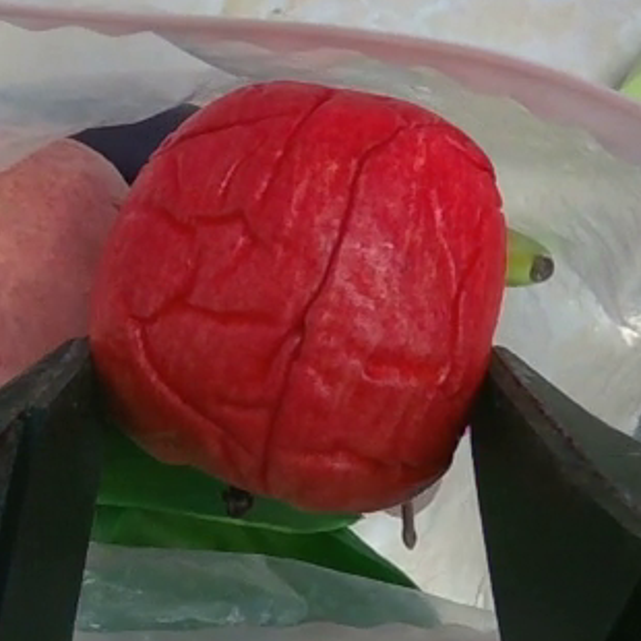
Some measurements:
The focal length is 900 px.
Teleop here, how wide is the round red toy fruit at pixel (296, 294) so I can set the jaws? (Unit: centimetres) Roughly is fine. Write numbers in words.
six centimetres
The round red toy fruit at pixel (296, 294) is how far from the camera? (Unit: centimetres) Roughly is fine. Write numbers in words.
twelve centimetres
